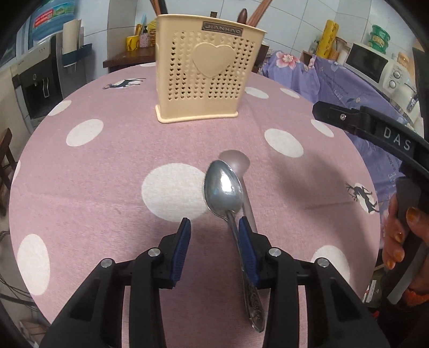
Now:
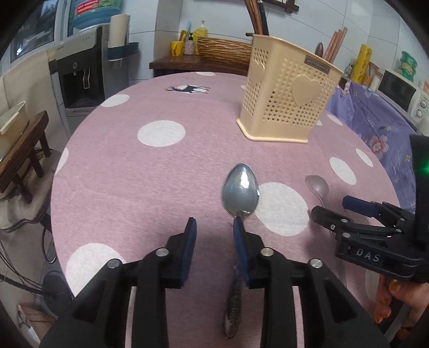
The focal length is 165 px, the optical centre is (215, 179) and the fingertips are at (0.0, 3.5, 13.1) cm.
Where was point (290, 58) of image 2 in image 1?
[182, 29]
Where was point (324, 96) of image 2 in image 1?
[243, 61]
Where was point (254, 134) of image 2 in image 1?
[165, 116]
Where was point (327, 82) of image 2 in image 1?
[242, 45]
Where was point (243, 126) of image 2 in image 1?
[159, 110]
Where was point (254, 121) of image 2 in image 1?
[161, 103]
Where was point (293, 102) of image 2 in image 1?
[201, 75]
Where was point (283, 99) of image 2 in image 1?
[186, 74]
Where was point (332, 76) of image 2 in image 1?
[249, 37]
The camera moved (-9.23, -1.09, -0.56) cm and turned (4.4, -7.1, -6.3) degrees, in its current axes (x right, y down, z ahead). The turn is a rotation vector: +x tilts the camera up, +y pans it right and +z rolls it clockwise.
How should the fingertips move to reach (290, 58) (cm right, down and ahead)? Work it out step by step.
Match in image 1: (182, 29)
Lens distortion: too large to triangulate
Estimated depth ≈ 14.1 cm
Right of the camera ≈ 9.0 cm
Down from the camera ≈ -14.4 cm
Offset = (right, down, depth) - fingertips = (9.0, -14.4, 14.1) - (0.0, 3.5, 13.1) = (9.0, -17.9, 1.0) cm
Between the fingers? no
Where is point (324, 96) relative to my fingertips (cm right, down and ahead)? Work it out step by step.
Match in image 1: (243, 61)
Lens distortion: too large to triangulate
Estimated depth ≈ 19.0 cm
Right of the camera ≈ 17.1 cm
Down from the camera ≈ -12.9 cm
Offset = (right, down, depth) - fingertips = (17.1, -12.9, 19.0) - (0.0, 3.5, 13.1) = (17.1, -16.4, 5.9) cm
Between the fingers? no
